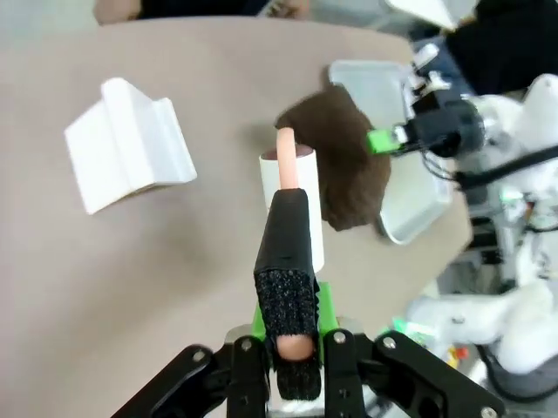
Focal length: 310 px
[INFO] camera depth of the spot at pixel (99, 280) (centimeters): 31
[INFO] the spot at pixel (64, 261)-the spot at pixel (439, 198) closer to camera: spot at pixel (64, 261)
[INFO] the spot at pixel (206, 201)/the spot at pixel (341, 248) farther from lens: spot at pixel (341, 248)
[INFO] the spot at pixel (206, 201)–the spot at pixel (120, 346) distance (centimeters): 21
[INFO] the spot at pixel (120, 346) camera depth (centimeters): 31
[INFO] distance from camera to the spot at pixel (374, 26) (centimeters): 117
